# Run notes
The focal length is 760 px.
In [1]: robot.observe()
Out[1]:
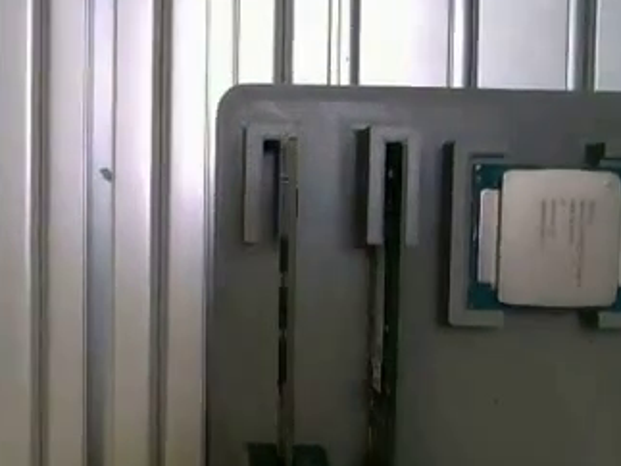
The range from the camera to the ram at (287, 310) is 0.246 m.
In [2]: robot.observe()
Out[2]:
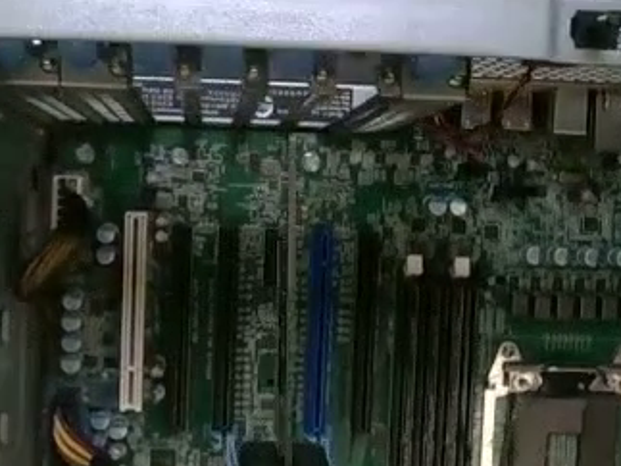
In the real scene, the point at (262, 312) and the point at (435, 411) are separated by 0.091 m, point to point.
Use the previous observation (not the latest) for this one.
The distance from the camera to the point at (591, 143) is 0.252 m.
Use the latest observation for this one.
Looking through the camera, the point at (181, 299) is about 0.330 m away.
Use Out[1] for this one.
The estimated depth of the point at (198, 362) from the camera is 0.251 m.
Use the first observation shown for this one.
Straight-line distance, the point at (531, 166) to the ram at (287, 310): 0.089 m.
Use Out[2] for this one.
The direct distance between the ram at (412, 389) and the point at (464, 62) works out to 0.171 m.
